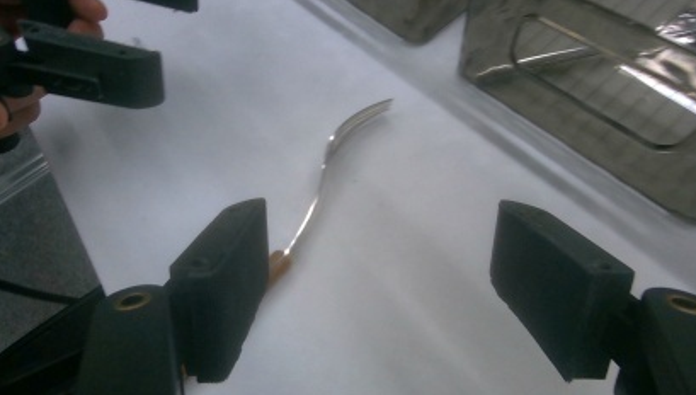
Is the spot at column 181, row 62 nearer than 40 cm to the camera or not?
A) Yes B) No
Answer: A
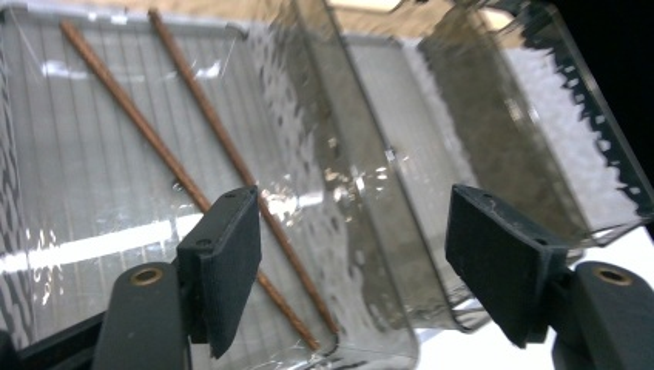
Is the spot at column 580, row 116 nearer than 20 cm to the camera or not?
A) No B) Yes
Answer: A
